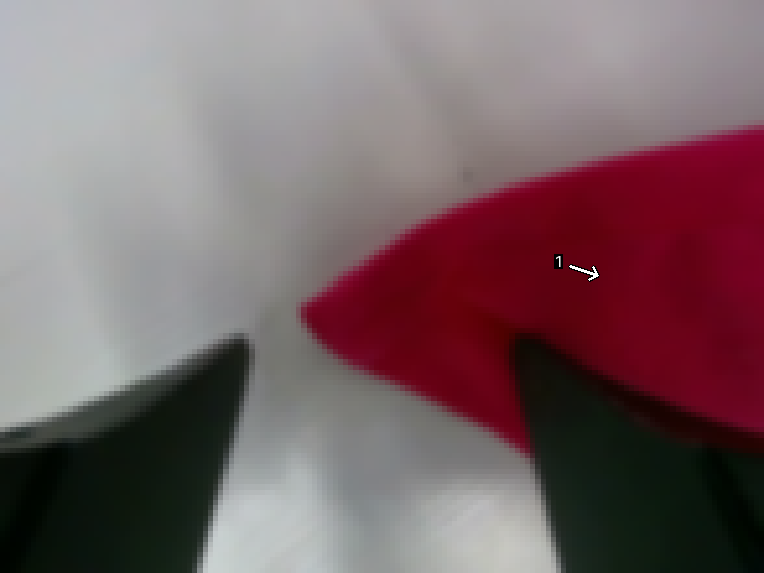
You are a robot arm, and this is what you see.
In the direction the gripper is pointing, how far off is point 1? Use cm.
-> 1.5 centimetres
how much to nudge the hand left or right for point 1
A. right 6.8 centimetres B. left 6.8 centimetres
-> A
